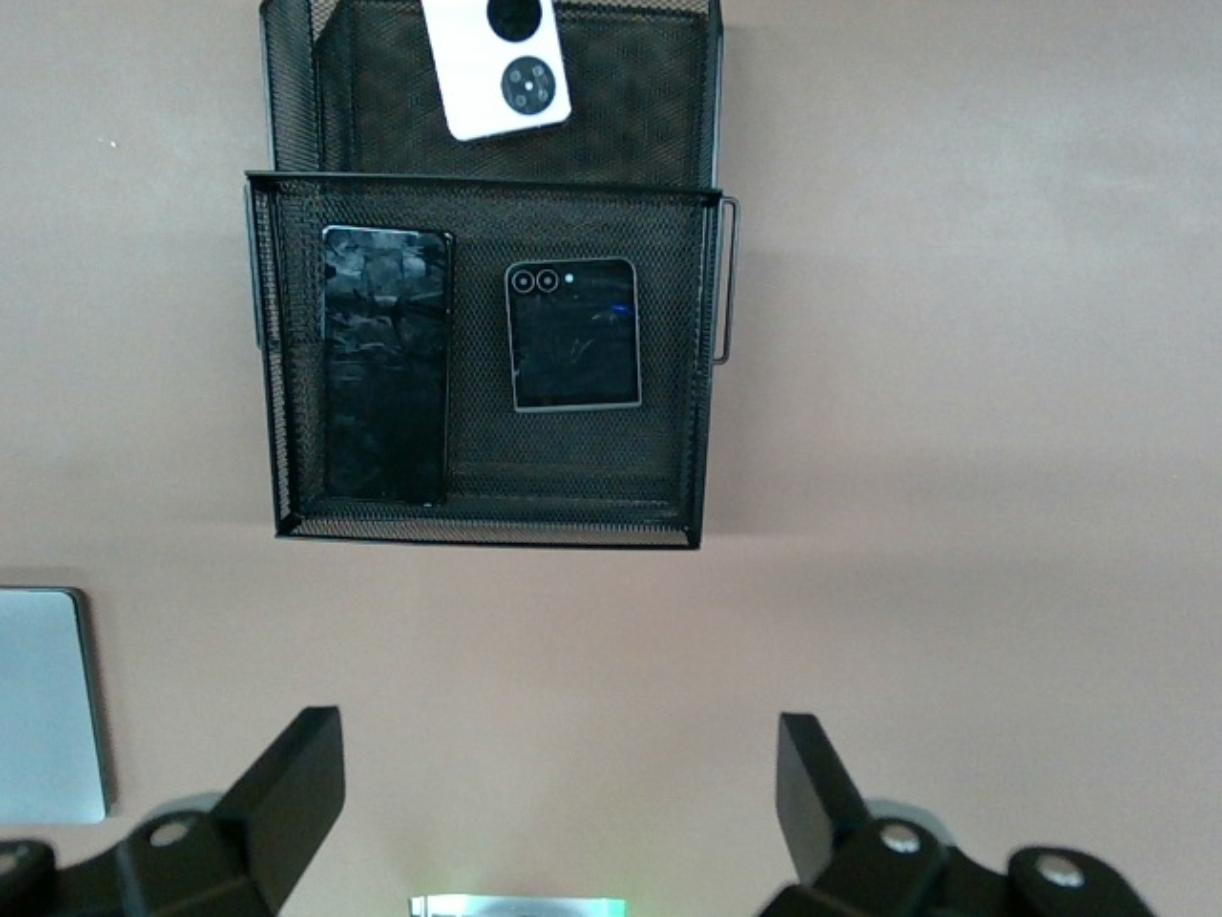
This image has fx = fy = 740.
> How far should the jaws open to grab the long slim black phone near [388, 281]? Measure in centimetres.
Probably around 7.0 cm.
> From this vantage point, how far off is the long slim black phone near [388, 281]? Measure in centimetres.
Maybe 40.6 cm.
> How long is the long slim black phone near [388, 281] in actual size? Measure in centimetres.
close to 15.4 cm
